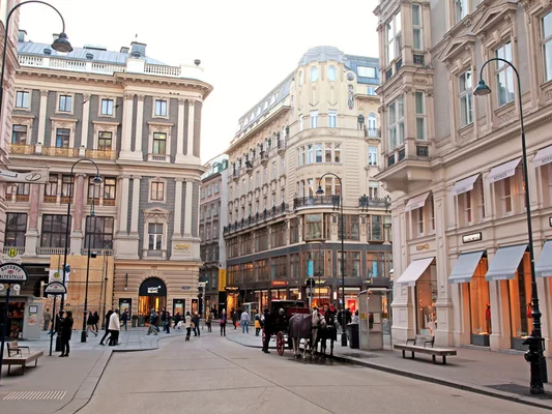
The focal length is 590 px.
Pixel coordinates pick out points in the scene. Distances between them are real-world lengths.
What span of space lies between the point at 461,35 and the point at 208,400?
65.6 ft

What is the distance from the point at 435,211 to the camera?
89.1 feet

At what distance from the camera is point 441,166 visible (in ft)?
88.1

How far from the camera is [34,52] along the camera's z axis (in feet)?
199

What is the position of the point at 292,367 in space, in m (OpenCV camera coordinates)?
(0.52, 5.04, 18.46)

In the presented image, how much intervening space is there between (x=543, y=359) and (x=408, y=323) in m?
15.3

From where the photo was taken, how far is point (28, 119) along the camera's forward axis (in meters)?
54.1

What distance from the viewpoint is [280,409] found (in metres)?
10.9

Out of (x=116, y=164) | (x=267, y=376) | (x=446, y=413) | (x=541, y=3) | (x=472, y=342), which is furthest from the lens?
(x=116, y=164)

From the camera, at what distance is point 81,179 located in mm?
53768

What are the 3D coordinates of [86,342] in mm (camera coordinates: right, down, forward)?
(-10175, 7257, 31822)

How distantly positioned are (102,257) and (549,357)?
39.5 metres

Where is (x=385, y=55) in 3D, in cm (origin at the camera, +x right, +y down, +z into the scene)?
(590, -816, 3167)

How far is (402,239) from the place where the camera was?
3047 centimetres

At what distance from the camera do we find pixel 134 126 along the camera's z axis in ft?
181

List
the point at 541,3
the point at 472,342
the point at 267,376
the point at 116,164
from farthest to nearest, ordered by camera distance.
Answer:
the point at 116,164 → the point at 472,342 → the point at 541,3 → the point at 267,376

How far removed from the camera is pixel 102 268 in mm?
50140

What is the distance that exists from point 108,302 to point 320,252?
843 inches

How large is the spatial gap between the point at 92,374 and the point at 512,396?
11142 mm

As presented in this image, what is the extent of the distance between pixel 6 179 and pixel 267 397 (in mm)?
10638

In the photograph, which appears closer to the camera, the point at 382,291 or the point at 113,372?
the point at 113,372

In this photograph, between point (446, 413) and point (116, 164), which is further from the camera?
point (116, 164)

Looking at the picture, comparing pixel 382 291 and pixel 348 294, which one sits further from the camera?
pixel 348 294
